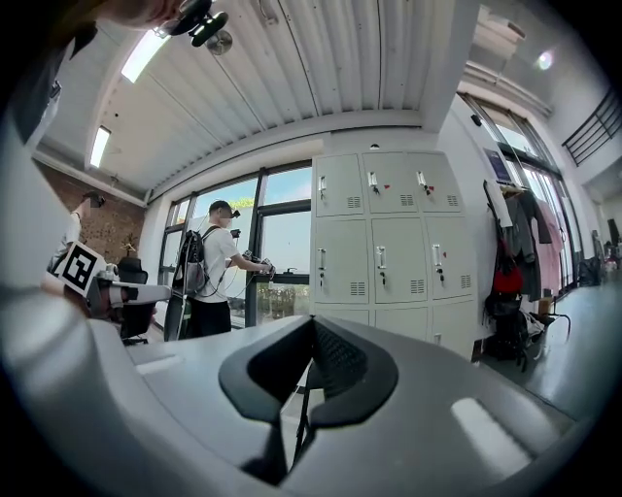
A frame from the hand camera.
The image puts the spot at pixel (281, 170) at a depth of 193 centimeters.
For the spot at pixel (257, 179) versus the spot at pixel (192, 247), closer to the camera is the spot at pixel (192, 247).
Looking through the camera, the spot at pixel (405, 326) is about 57 centimeters away.
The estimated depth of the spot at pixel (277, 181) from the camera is 193 centimeters.
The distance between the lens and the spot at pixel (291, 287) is 153 centimeters.
